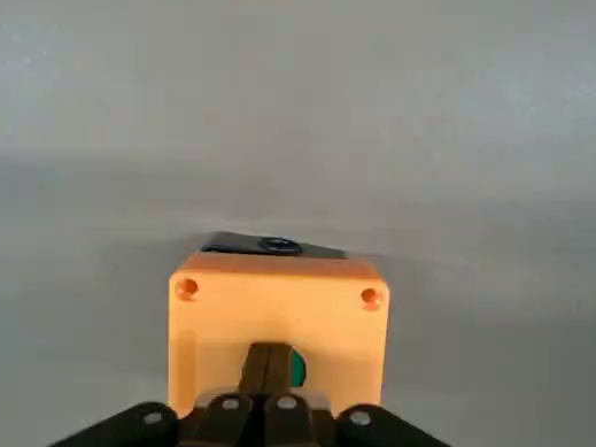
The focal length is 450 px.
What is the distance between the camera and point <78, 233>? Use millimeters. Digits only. 228
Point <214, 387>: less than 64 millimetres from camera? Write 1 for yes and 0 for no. 0
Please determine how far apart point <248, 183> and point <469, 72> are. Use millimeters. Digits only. 122
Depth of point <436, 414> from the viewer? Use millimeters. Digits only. 247
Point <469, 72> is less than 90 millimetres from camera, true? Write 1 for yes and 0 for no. 0
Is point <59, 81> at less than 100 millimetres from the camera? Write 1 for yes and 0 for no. 0
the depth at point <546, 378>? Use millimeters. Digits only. 245
